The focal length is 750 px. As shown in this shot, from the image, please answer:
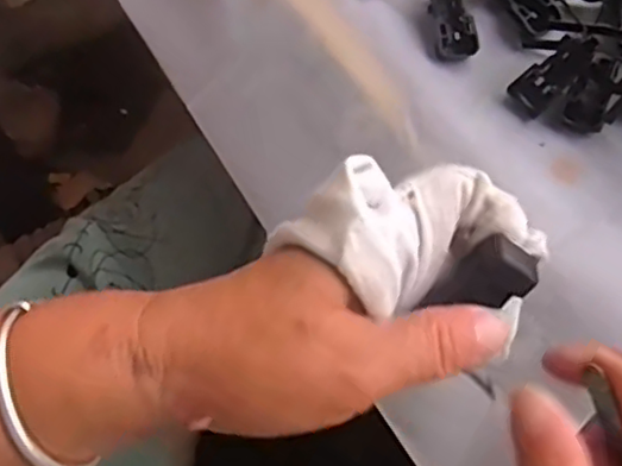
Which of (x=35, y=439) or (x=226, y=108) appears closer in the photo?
(x=35, y=439)

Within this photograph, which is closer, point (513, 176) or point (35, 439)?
point (35, 439)

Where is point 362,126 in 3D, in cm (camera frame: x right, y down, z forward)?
(2.5, -5.2, 36.2)

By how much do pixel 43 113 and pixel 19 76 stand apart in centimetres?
5.6

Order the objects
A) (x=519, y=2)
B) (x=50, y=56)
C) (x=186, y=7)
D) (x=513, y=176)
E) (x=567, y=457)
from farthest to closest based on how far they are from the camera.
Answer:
1. (x=50, y=56)
2. (x=186, y=7)
3. (x=519, y=2)
4. (x=513, y=176)
5. (x=567, y=457)

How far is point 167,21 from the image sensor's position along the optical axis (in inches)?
16.66

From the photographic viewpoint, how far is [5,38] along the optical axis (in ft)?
2.852

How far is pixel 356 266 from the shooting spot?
0.225m

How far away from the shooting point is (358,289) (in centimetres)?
22.8

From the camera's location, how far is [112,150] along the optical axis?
912 mm

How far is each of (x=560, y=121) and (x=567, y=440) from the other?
0.177 meters

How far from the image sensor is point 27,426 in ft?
0.787

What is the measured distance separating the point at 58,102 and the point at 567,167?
703 millimetres

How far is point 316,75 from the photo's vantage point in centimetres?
37.6

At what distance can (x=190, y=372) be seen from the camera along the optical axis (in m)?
0.227

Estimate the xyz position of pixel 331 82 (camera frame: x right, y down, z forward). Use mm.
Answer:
(10, -75, 372)

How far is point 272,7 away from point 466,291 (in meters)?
0.213

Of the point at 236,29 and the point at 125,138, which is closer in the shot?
the point at 236,29

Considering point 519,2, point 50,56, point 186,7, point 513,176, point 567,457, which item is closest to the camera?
point 567,457

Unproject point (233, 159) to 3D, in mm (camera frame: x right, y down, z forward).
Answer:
(-39, -37, 383)

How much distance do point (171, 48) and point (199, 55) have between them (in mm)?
19

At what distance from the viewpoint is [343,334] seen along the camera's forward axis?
221 millimetres

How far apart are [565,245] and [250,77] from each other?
0.181m
